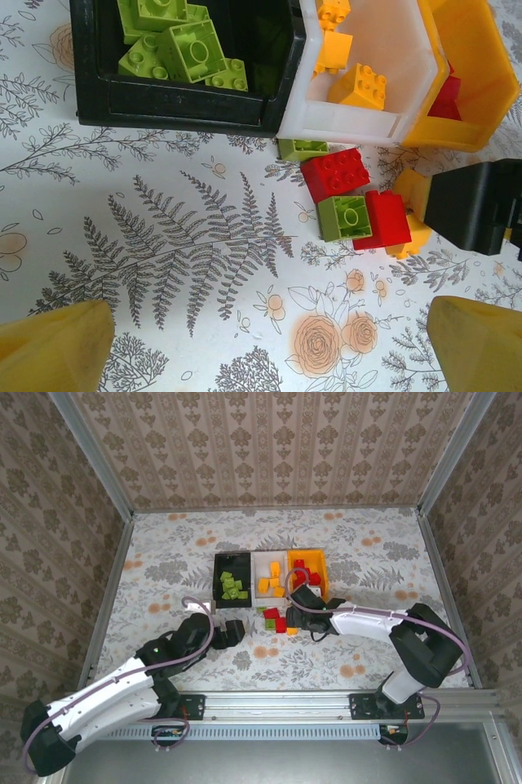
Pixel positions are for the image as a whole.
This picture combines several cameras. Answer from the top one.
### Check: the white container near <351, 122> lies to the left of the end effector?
no

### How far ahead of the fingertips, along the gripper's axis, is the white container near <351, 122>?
0.172 meters

